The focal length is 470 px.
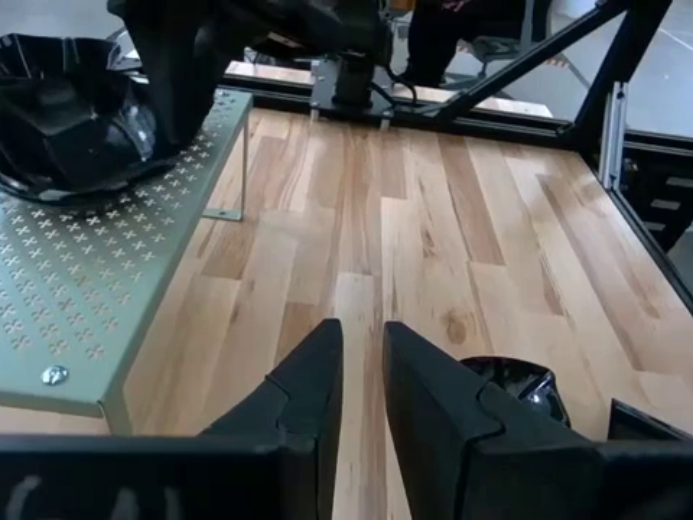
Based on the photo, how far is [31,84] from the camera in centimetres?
29.9

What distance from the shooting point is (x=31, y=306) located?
20.7cm

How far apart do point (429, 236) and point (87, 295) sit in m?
0.379

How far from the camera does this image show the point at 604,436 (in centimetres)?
35.9

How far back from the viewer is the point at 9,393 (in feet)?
0.580

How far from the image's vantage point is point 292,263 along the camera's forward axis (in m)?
0.459

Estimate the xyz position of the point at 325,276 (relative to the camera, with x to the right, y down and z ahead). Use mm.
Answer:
(-21, 16, 452)

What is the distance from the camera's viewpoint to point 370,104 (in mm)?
725

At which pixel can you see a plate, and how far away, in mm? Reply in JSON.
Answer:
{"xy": [3, 174], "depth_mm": 240}

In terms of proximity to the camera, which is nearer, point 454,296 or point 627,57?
point 454,296

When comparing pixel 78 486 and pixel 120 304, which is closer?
pixel 78 486

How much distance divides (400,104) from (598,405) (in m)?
0.523

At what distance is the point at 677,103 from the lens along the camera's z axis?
8.115 feet

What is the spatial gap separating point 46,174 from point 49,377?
5.02 inches

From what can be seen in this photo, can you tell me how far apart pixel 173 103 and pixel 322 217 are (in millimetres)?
279

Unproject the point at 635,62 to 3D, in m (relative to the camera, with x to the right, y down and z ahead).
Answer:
(0.400, -0.273, 0.660)

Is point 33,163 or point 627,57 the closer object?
point 33,163

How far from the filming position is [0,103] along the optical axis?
29.7 cm
